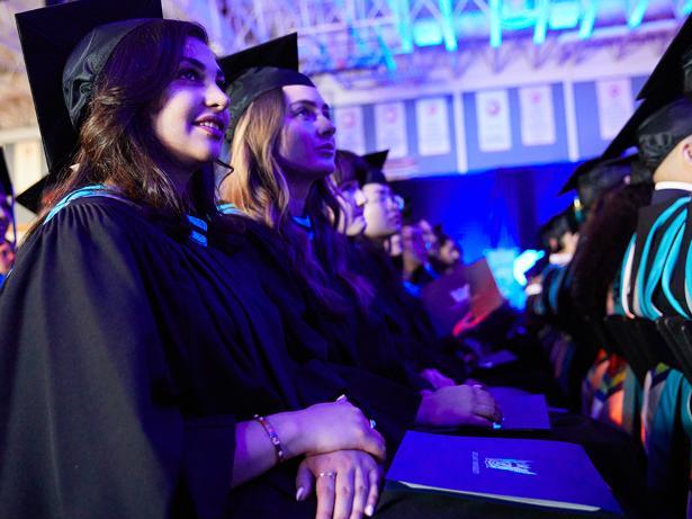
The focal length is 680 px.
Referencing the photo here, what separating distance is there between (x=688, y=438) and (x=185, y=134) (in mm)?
1944

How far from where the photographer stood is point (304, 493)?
1238 millimetres

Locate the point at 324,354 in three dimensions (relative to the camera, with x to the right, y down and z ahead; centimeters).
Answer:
(-6, 25, 179)

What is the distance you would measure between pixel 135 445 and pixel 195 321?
30 centimetres

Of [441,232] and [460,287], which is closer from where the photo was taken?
[460,287]

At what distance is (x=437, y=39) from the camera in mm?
10883

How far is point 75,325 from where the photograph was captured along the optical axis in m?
1.13

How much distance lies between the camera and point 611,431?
2030 mm

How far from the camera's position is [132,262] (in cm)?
120

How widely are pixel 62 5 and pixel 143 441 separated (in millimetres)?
1113

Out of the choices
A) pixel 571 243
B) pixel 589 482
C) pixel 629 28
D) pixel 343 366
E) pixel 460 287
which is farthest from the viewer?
pixel 629 28

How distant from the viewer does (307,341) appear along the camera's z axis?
5.77 ft

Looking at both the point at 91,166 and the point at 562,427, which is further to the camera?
the point at 562,427

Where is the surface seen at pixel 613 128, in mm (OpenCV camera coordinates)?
(4403, -2151, 11494)

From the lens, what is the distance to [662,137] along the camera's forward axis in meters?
2.79

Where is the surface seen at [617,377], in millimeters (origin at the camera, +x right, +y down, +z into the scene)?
(1340, 585, 3453)

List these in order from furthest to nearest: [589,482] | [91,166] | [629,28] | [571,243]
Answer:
[629,28], [571,243], [91,166], [589,482]

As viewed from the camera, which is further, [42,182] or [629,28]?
[629,28]

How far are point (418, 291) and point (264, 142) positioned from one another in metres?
3.17

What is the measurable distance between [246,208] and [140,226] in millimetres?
924

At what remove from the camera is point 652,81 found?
8.85 ft

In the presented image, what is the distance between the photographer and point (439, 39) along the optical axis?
10.8 meters

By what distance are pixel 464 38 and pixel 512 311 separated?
609 cm
